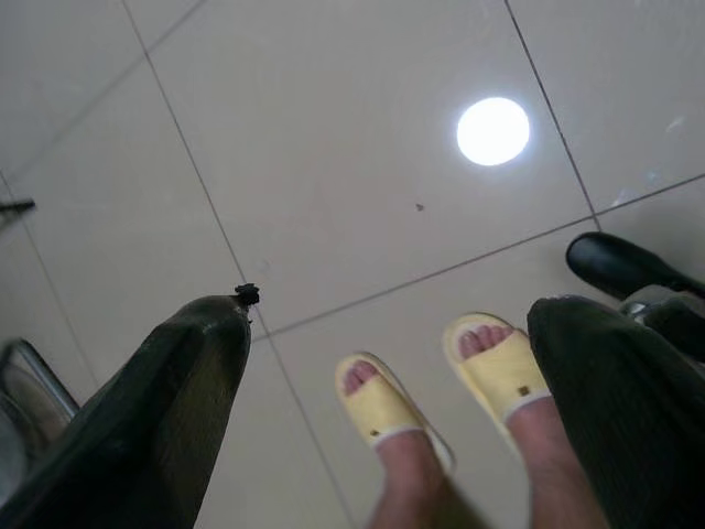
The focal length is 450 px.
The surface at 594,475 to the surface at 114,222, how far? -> About 104 cm.
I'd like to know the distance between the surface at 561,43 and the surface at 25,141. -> About 113 cm.
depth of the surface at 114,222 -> About 95 cm.
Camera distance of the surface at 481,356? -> About 62 cm.
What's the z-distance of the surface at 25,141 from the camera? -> About 103 cm.
